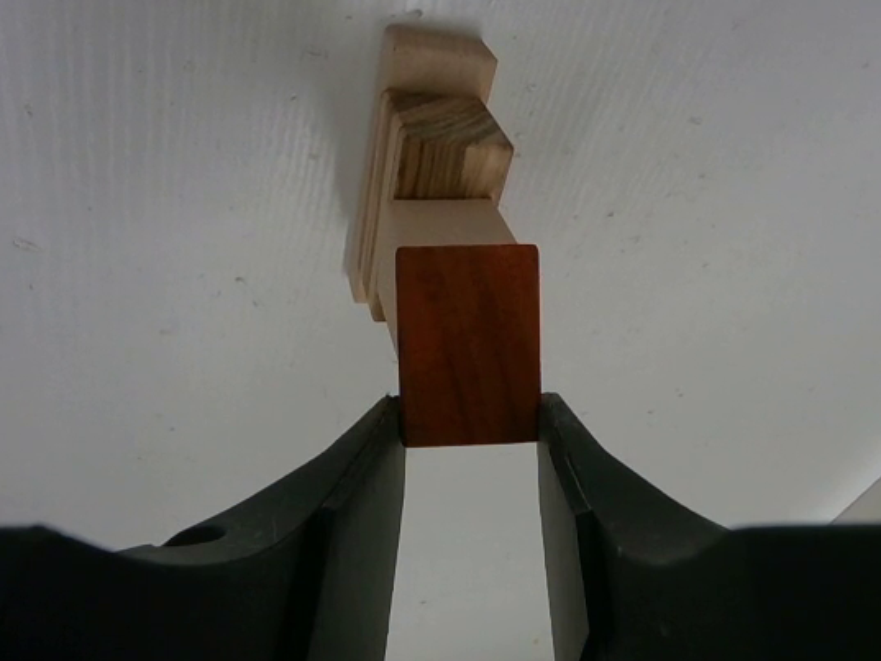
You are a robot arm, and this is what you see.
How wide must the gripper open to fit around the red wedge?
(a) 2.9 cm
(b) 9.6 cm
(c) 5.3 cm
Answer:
a
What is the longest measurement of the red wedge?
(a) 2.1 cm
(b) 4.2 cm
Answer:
b
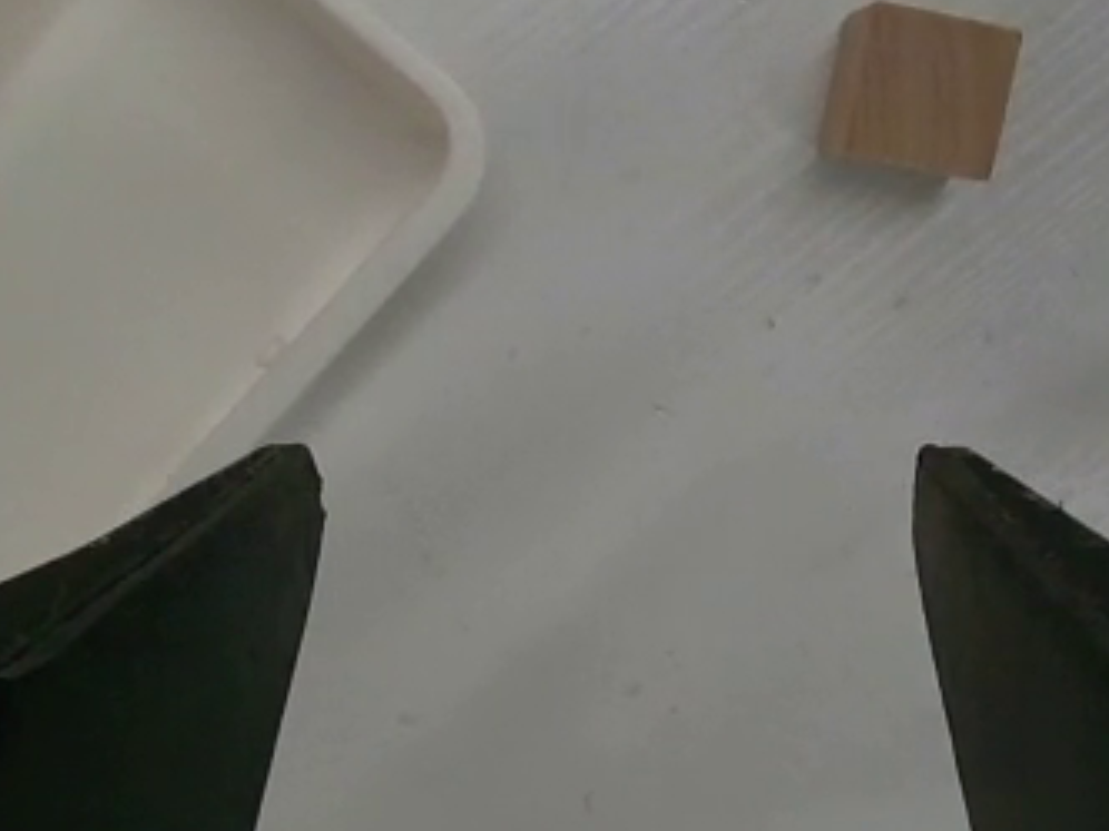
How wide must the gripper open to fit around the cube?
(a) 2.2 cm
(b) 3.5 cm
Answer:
b
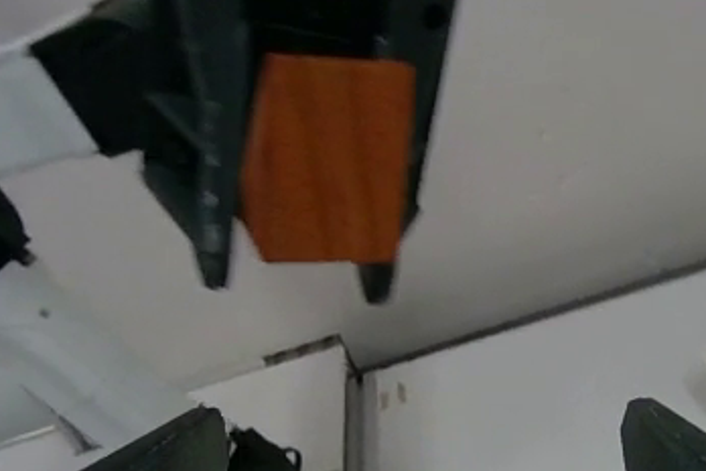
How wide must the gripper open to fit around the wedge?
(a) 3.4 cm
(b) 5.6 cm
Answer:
a
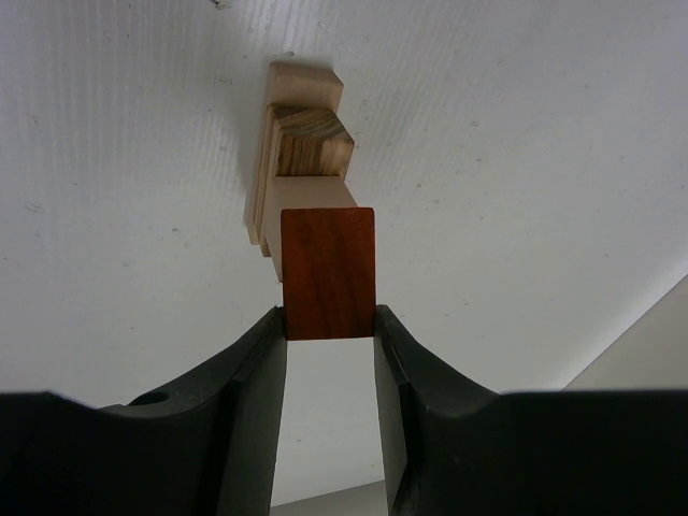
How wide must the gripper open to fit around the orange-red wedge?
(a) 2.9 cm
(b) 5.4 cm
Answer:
a
